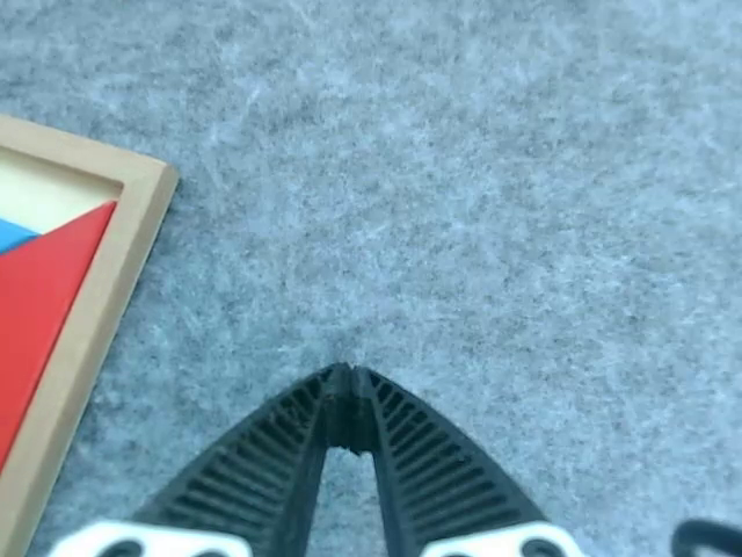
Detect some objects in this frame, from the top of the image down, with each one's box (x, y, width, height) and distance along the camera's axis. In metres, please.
- wooden puzzle tray: [0, 115, 177, 442]; 0.147 m
- red puzzle piece: [0, 202, 115, 268]; 0.144 m
- blue puzzle piece: [0, 218, 37, 36]; 0.149 m

